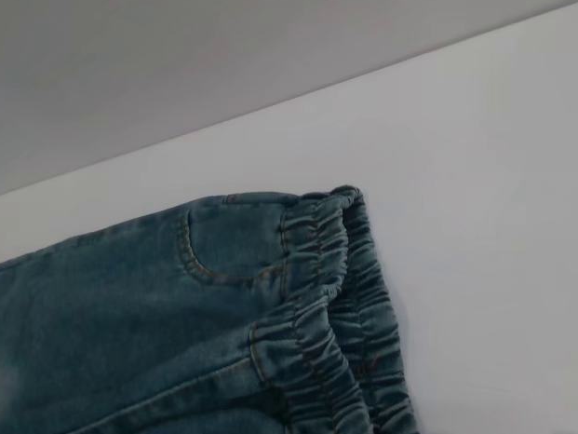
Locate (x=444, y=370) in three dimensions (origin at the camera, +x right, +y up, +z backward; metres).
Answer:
(0.077, -0.076, -0.281)

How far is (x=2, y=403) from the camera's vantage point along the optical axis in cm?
38.7

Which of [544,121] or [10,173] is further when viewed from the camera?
[10,173]

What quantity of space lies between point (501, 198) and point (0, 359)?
359mm

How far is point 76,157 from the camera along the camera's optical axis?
1.650 ft

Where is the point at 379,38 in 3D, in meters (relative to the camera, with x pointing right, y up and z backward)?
(0.065, 0.129, -0.409)

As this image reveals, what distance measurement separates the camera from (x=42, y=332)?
408mm

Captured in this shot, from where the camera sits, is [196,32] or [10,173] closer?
[196,32]

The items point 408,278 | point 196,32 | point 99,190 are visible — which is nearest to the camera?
point 408,278

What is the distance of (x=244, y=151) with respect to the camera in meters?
0.441

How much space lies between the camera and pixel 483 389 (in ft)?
0.882

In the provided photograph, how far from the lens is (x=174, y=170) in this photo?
0.461 metres

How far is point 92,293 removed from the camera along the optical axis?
408 mm

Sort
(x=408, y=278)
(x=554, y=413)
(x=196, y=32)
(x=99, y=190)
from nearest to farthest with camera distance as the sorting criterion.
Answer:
(x=554, y=413) → (x=408, y=278) → (x=196, y=32) → (x=99, y=190)

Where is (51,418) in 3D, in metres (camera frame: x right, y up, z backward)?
(-0.142, -0.120, -0.341)

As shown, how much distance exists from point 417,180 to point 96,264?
0.798 feet

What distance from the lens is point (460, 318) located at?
0.293m

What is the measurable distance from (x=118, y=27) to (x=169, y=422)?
0.259 meters

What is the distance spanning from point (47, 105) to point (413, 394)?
352 millimetres

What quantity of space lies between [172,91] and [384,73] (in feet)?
0.538

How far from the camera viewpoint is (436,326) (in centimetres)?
29.6

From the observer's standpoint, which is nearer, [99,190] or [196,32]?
[196,32]

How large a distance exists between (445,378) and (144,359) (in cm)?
18.6
